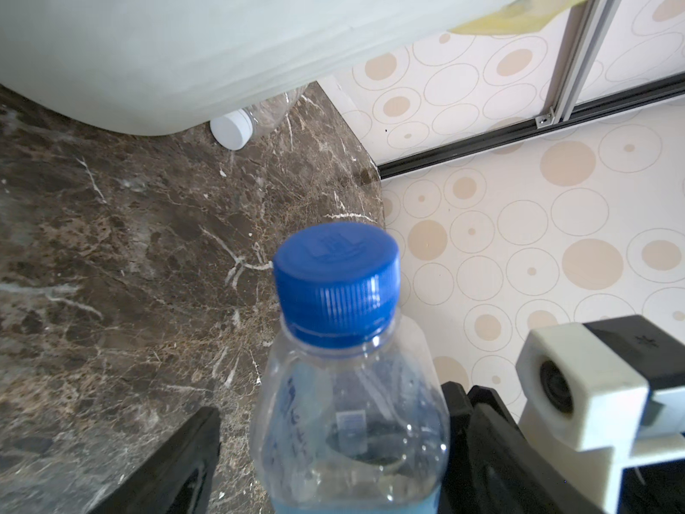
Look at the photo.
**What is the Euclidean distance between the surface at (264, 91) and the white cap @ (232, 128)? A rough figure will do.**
95 millimetres

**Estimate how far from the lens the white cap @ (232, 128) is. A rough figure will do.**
244 millimetres

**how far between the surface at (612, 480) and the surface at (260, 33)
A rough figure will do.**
201 millimetres

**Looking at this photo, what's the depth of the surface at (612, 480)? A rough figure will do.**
100 millimetres

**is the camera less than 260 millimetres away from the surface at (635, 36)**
no

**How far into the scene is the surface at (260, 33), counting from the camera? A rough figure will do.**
113 millimetres

